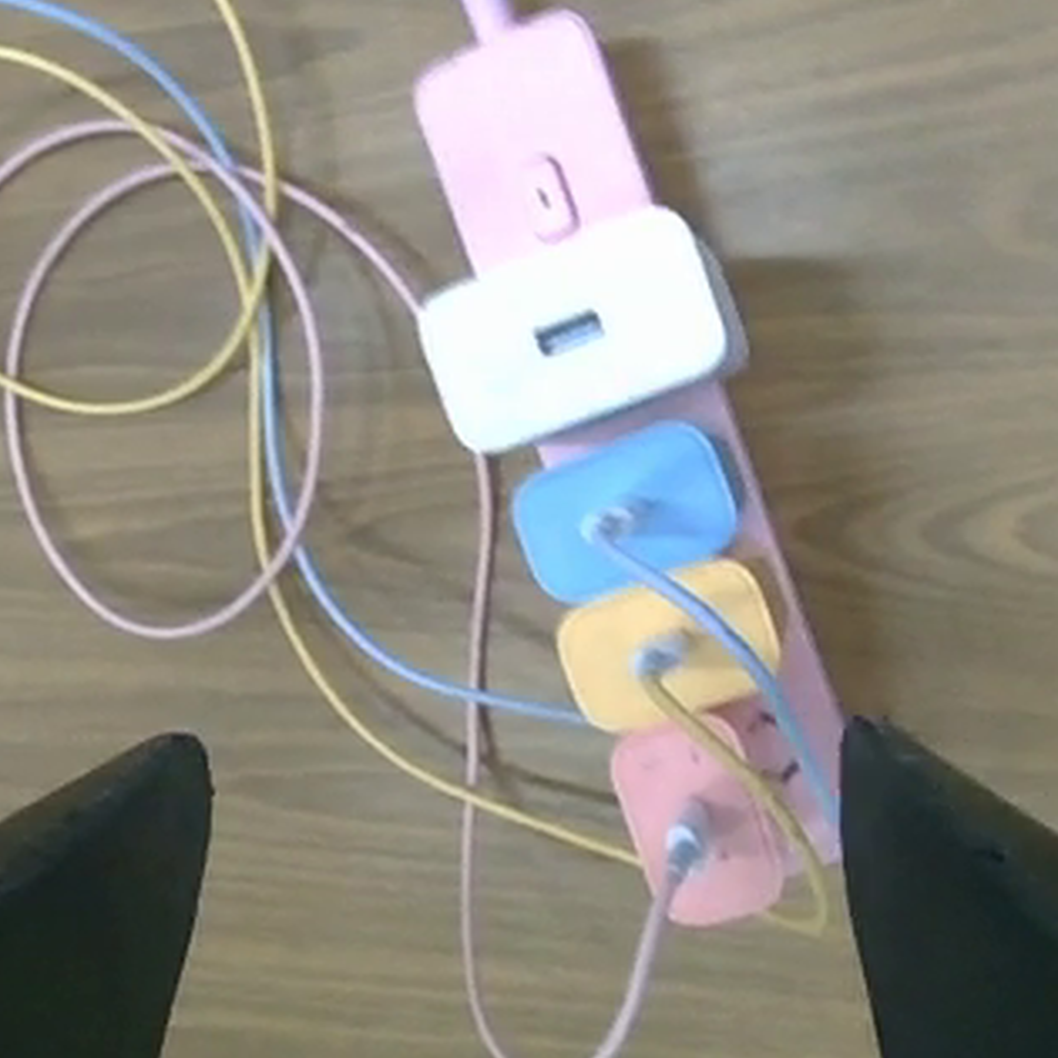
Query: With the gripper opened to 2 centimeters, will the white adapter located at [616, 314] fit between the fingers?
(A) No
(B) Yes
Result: A
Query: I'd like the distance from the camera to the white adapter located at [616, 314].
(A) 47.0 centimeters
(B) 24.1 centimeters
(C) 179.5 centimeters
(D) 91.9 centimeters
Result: B
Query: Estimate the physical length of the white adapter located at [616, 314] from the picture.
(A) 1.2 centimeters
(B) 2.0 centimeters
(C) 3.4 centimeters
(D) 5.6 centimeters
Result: D
